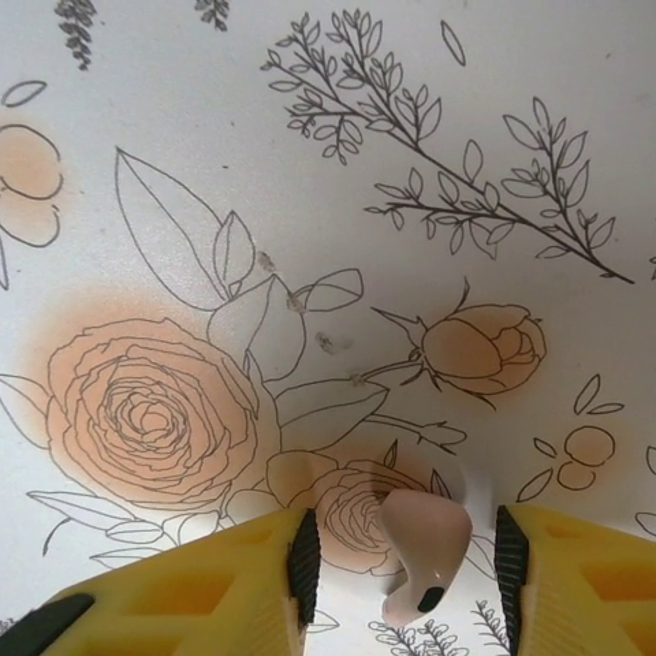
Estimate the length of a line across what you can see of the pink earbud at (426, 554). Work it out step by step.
Real span: about 2.1 cm
Edges: (423, 492), (430, 611)
Span in pixels = sqrt((430 - 423)^2 + (611 - 492)^2) = 119 px
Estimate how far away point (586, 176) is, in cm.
7.4
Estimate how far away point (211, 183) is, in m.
0.076
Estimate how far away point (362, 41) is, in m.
0.069
